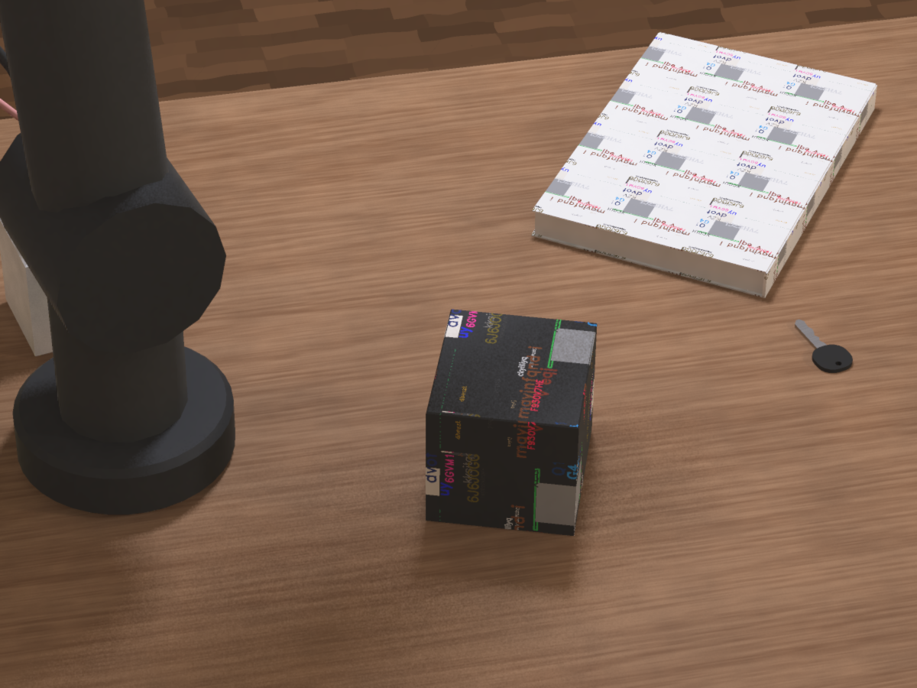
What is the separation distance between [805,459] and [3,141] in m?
0.605

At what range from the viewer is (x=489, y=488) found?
158.5cm

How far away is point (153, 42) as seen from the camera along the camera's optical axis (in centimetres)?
355.9

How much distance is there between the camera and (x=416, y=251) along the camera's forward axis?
71.15 inches

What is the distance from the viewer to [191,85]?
3484 mm

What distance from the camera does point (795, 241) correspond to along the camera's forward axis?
1814 mm

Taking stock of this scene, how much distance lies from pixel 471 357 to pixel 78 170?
0.256 metres

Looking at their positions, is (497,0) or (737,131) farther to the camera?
(497,0)

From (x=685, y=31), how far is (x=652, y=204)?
1.808 metres

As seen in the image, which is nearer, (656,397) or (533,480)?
(533,480)

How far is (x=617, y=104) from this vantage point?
190.4cm

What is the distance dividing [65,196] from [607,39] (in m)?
2.135

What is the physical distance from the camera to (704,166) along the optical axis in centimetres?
184.9

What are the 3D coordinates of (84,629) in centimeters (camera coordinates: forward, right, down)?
(153.7, -20.5, 15.6)

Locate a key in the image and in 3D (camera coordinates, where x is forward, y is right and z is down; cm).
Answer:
[825, 352], at (172.5, 22.6, 0.5)

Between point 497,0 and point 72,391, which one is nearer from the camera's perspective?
point 72,391

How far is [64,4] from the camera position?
4.649 ft

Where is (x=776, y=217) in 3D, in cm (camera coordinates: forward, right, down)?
(180.5, 20.4, -8.1)
